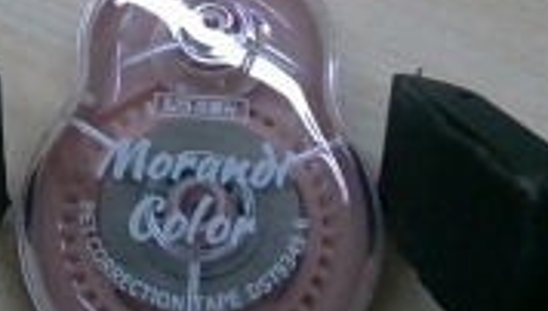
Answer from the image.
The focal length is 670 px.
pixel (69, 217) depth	83 mm
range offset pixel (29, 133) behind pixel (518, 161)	33 mm
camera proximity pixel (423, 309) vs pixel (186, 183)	Pixel (186, 183)
